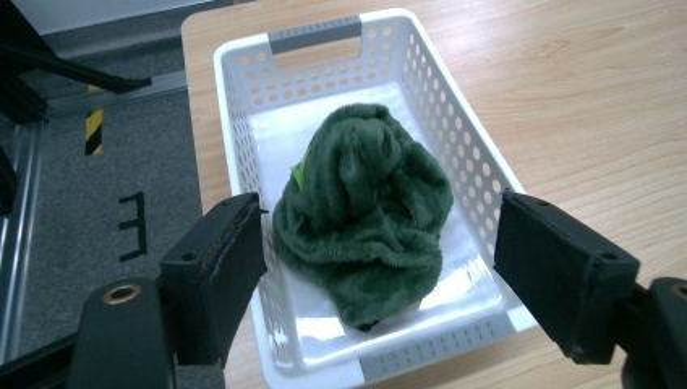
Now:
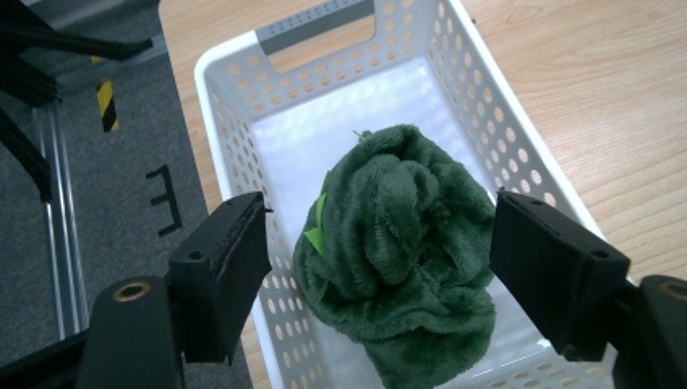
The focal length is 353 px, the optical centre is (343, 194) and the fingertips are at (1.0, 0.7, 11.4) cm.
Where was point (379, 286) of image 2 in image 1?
[347, 215]
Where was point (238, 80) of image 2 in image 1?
[247, 71]
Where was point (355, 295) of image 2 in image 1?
[326, 224]
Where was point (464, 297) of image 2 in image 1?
[416, 236]
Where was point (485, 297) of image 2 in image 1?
[433, 239]
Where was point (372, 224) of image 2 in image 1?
[347, 150]
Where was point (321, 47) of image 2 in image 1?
[316, 61]
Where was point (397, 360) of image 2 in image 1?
[357, 292]
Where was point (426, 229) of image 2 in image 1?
[390, 189]
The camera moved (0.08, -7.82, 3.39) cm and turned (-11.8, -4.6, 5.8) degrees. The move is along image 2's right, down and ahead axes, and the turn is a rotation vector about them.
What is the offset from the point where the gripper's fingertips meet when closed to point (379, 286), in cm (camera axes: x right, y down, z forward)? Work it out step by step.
In image 1: (347, 215)
Lens distortion: small
With the camera's turn undone = (347, 215) rotated by (11.8, 4.6, -5.8) degrees = (374, 140)
Disparity in y = 140 - 286 = -146 px
Pixels from centre = 140 - 194 = -54 px
Depth = (focal length * move down - pixels from centre * move ahead) / disparity = (353 * (-7.82) - (-54) * 3.39) / (-146) = (-2760.46 - (-183.06)) / (-146) = -2577.4 / (-146) = 17.7 cm
Right of the camera = (x - centre x) * depth / focal length = (379 - 343) * 17.7 / 353 = 1.8 cm
Down from the camera = (y - centre y) * depth / focal length = (286 - 194) * 17.7 / 353 = 4.6 cm
Offset = (right, down, depth) - fingertips = (1.8, 4.6, 17.7) - (1.0, 0.7, 11.4) = (0.8, 3.9, 6.3) cm
Would closing now pinch that exact spot? no
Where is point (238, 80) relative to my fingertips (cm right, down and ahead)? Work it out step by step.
In image 1: (247, 71)
Lens distortion: small
With the camera's turn undone = (247, 71) rotated by (11.8, 4.6, -5.8) degrees = (253, -4)
Disparity in y = -4 - 80 = -84 px
Pixels from centre = -4 - 194 = -198 px
Depth = (focal length * move down - pixels from centre * move ahead) / disparity = (353 * (-7.82) - (-198) * 3.39) / (-84) = (-2760.46 - (-671.22)) / (-84) = -2089.24 / (-84) = 24.9 cm
Right of the camera = (x - centre x) * depth / focal length = (238 - 343) * 24.9 / 353 = -7.4 cm
Down from the camera = (y - centre y) * depth / focal length = (80 - 194) * 24.9 / 353 = -8.0 cm
Offset = (right, down, depth) - fingertips = (-7.4, -8.0, 24.9) - (1.0, 0.7, 11.4) = (-8.4, -8.7, 13.5) cm
Would closing now pinch that exact spot? no
